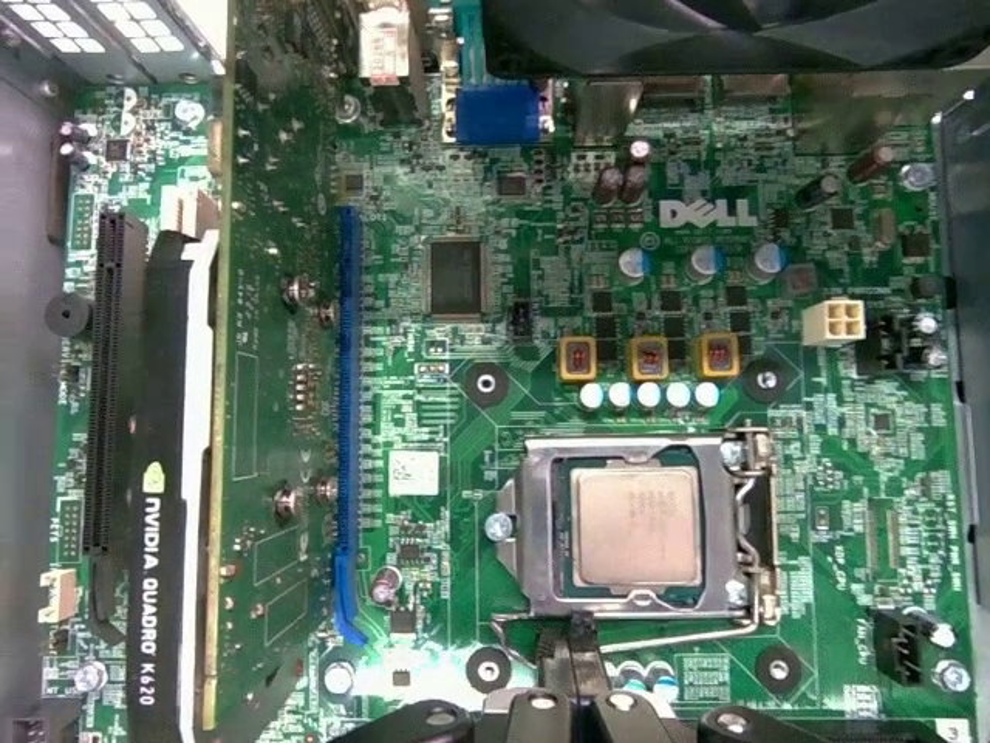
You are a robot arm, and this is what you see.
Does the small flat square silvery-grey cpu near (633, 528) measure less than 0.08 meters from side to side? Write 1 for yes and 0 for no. 1
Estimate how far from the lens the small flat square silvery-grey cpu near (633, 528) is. About 16 centimeters.
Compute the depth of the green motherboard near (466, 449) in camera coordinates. Approximately 16 centimeters.
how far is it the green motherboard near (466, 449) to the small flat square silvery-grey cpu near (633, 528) 5 centimeters
